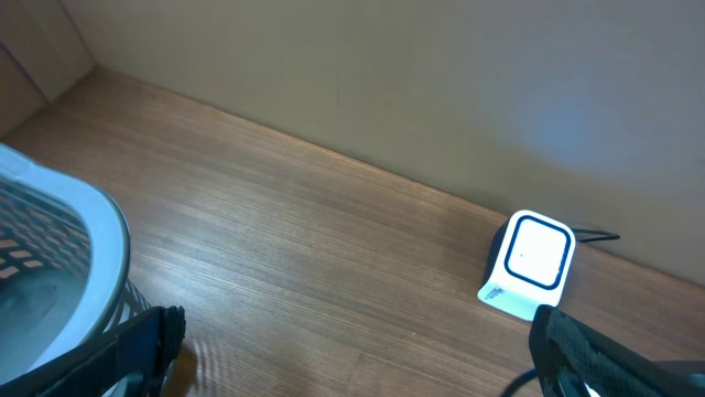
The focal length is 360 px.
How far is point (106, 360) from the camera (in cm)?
7.0
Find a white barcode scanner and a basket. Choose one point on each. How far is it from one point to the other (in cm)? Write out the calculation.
White barcode scanner: pixel (532, 248), depth ≈ 46.5 cm
Basket: pixel (69, 296), depth ≈ 42.9 cm
Gap across the image ≈ 58.1 cm
Depth gap = 46.5 - 42.9 = 3.6 cm
Distance = √(gap across the image² + depth gap²) = √(58.1² + 3.6²) = 58.2 cm
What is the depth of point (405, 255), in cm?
52.6
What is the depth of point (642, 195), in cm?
46.1
